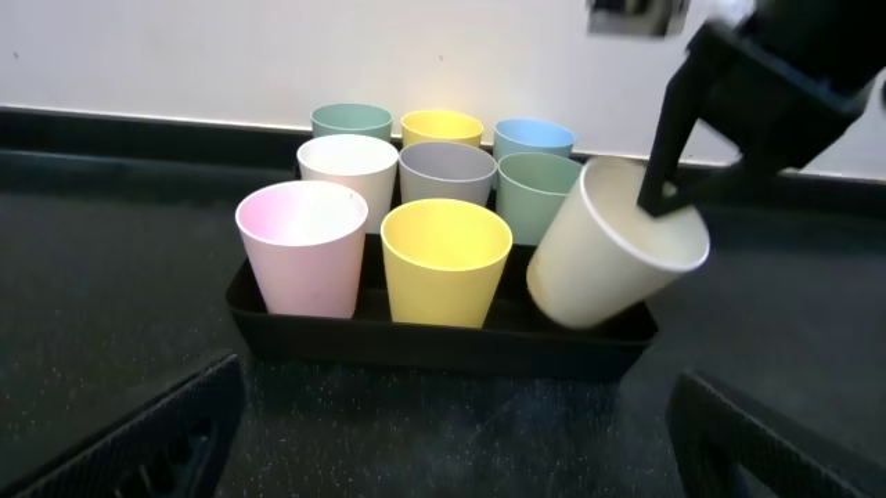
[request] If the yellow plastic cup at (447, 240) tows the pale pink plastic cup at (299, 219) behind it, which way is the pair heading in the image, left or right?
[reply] right
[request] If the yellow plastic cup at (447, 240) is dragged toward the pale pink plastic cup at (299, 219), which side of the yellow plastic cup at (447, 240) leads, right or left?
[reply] left
